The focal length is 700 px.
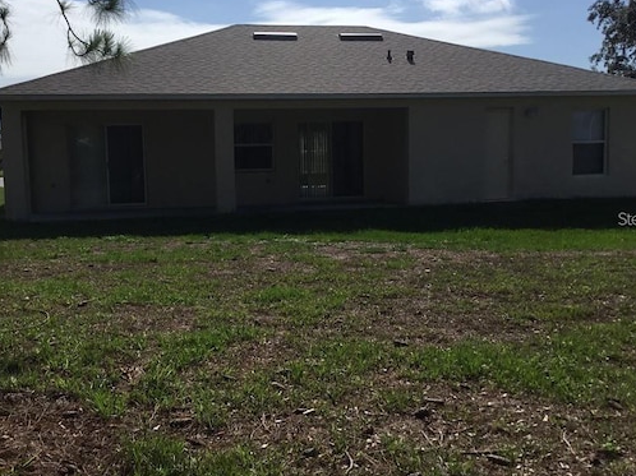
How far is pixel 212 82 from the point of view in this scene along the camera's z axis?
13892 millimetres

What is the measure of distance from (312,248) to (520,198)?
729 cm

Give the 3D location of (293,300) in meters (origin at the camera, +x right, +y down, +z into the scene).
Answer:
(-0.23, 0.57, 6.33)

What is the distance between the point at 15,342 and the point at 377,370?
101 inches

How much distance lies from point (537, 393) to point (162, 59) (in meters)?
13.1

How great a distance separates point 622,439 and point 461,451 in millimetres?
829

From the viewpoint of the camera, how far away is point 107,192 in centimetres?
1487

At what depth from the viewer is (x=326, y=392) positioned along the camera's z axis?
161 inches

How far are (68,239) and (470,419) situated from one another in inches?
330

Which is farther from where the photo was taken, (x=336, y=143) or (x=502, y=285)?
(x=336, y=143)

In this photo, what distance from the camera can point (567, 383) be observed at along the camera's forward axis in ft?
13.9

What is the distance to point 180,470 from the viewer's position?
10.6 feet

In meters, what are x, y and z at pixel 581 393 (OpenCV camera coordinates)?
(1.51, 0.89, 4.10)

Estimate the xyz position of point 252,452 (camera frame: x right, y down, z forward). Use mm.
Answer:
(-322, 1047, 3414)

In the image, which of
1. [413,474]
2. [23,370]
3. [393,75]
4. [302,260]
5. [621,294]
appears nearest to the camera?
[413,474]

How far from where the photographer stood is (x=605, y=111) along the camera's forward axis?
15.5 meters

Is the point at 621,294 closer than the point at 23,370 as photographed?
No

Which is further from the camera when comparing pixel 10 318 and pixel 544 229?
pixel 544 229

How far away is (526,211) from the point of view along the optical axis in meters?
13.6

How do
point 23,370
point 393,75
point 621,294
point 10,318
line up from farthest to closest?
point 393,75 → point 621,294 → point 10,318 → point 23,370

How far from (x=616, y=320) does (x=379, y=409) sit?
2.79 m

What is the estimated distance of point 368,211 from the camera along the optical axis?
14.0 meters

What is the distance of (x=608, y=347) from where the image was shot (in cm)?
498
